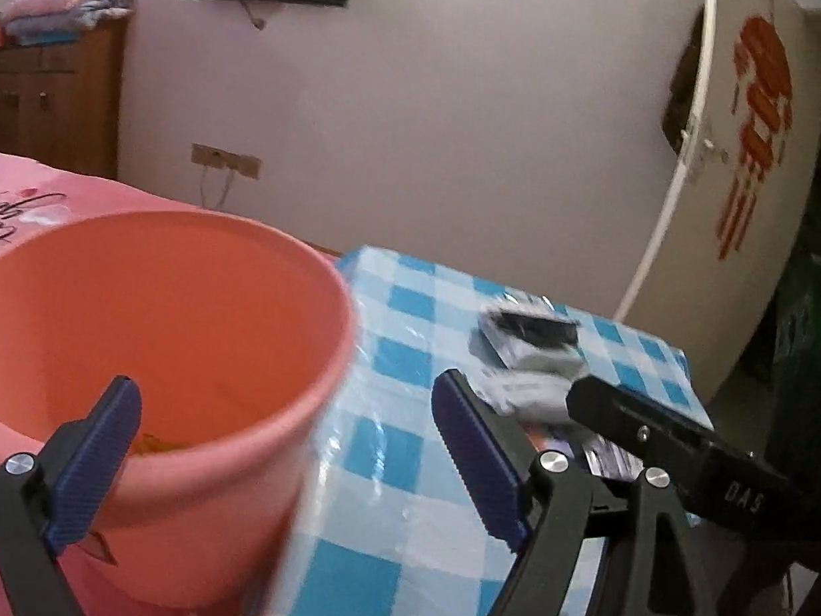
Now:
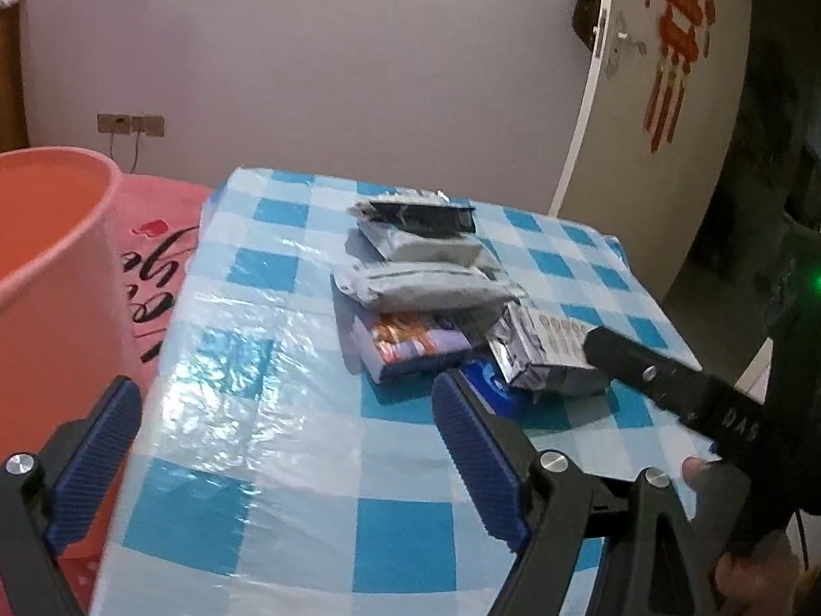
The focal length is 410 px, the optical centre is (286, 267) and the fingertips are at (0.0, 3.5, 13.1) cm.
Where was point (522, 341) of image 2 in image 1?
[615, 456]
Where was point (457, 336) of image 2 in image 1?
[564, 445]
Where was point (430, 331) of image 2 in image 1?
[546, 440]
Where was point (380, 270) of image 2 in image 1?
[508, 379]
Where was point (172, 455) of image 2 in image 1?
[333, 537]
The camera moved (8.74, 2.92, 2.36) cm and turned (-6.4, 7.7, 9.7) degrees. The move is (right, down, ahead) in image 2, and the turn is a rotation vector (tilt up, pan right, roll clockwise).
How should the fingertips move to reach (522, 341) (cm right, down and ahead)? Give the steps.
Same point in image 1: (615, 456)
Lens distortion: too large to triangulate
Depth ~ 24.1 cm
Right of the camera ~ 16.0 cm
Down from the camera ~ 5.0 cm
From the fingertips = (right, down, depth) - fingertips = (16.0, 5.0, 24.1) - (0.0, 3.5, 13.1) = (16.0, 1.5, 11.0) cm
Would closing now pinch that exact spot? no
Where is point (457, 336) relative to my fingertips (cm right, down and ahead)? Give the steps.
Same point in image 1: (564, 445)
Lens distortion: too large to triangulate
Depth ~ 27.2 cm
Right of the camera ~ 12.3 cm
Down from the camera ~ 4.9 cm
From the fingertips = (right, down, depth) - fingertips = (12.3, 4.9, 27.2) - (0.0, 3.5, 13.1) = (12.3, 1.4, 14.1) cm
Would closing now pinch that exact spot? no
